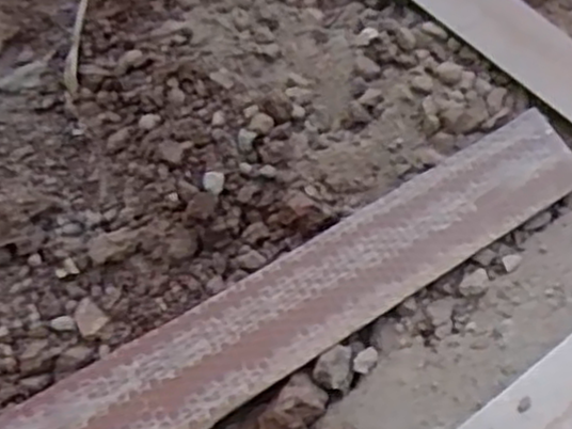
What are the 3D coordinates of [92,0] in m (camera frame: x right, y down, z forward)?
(-0.199, -0.225, 0.857)

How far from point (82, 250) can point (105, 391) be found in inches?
5.19

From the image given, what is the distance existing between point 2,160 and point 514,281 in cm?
49.6

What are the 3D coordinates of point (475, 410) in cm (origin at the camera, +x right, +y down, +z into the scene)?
(16.4, 17.0, 66.4)

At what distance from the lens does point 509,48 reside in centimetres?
87.3

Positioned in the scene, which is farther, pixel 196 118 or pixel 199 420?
pixel 196 118

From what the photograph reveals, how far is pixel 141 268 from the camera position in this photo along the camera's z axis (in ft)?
2.435

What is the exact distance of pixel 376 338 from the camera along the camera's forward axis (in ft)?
2.396

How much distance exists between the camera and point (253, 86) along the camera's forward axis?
33.01 inches

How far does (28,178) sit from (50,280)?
99 millimetres

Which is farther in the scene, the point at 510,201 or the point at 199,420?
the point at 510,201

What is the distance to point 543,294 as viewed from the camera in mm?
737

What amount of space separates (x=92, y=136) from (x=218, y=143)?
4.69 inches

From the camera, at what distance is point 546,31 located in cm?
90.0

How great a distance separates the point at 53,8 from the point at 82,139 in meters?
0.155

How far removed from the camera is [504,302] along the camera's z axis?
735 millimetres

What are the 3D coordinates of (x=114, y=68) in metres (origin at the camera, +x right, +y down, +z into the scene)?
(-0.170, -0.148, 0.826)

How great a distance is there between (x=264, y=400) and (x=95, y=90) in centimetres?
34.9

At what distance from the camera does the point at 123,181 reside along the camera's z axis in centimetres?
76.9

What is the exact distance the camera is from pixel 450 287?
2.454ft
